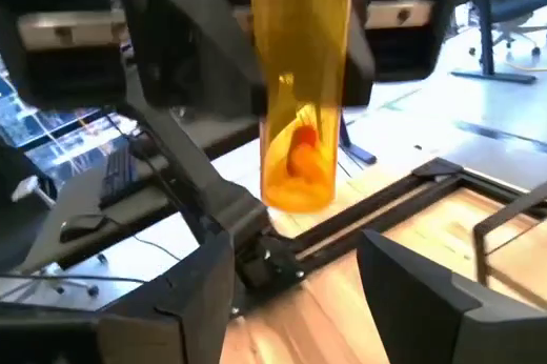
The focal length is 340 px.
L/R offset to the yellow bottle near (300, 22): 0.1 inches to the left
